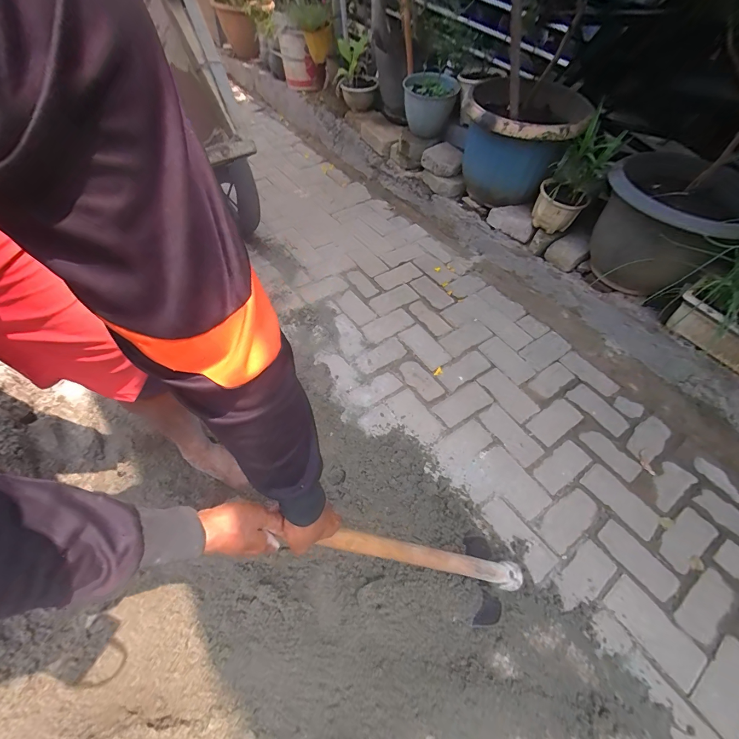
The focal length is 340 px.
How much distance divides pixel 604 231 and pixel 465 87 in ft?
2.718

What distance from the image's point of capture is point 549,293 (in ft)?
4.437

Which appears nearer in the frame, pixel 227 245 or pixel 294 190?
pixel 227 245

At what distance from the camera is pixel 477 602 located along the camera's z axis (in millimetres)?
712

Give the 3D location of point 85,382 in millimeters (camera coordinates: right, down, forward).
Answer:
(-492, 23, 596)

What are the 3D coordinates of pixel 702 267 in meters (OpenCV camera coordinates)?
(0.893, -0.272, 0.920)

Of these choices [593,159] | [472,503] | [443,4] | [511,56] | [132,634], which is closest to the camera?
[132,634]

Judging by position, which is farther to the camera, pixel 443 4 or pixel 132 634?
pixel 443 4

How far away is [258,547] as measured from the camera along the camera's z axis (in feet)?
1.492

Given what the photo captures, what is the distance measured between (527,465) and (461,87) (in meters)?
1.460

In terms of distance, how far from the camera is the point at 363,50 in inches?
68.31

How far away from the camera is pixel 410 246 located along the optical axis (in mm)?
1567

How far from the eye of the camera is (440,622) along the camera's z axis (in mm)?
703

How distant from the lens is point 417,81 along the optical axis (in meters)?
1.422

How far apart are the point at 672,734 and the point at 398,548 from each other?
2.264 feet

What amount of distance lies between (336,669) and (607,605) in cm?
63.4

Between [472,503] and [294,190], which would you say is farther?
[294,190]

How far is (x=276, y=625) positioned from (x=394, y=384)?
0.724m

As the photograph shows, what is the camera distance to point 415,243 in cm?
158.1

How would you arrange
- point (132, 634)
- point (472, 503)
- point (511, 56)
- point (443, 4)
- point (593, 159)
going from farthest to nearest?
1. point (443, 4)
2. point (511, 56)
3. point (593, 159)
4. point (472, 503)
5. point (132, 634)

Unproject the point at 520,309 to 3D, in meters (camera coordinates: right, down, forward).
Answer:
(0.588, -0.234, 1.340)

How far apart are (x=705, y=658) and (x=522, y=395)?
0.706 m

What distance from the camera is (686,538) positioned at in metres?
0.878
